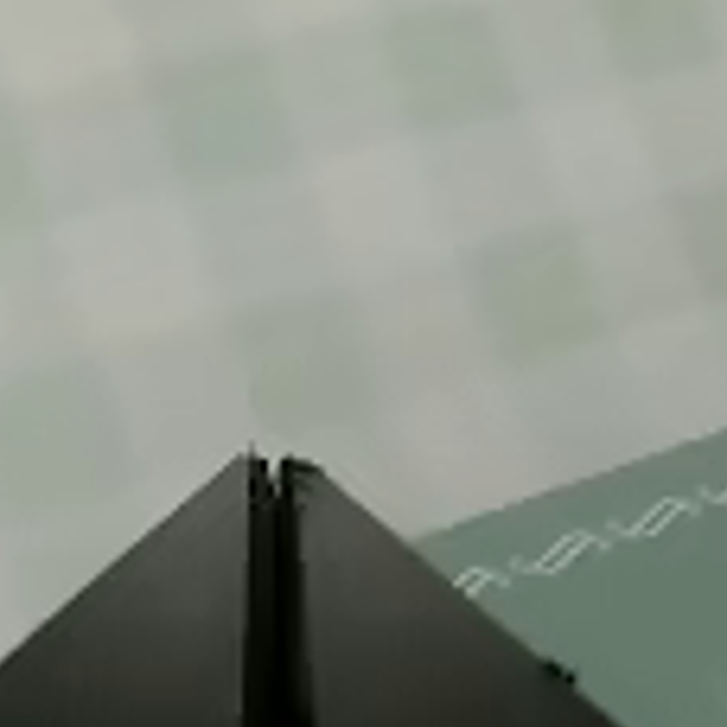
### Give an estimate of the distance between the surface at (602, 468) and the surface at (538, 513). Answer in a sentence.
It's about 2.6 cm.

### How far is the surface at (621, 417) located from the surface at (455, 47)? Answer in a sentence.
I get 12.3 cm.

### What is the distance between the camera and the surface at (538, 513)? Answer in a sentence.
The surface at (538, 513) sits about 45.0 cm away.

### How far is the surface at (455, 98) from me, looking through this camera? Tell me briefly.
Looks like 46.2 cm.

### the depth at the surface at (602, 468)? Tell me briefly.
Maybe 46.0 cm.

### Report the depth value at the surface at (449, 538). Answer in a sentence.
It's 43.9 cm away.

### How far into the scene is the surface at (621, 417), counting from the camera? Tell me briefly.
Approximately 46.5 cm.

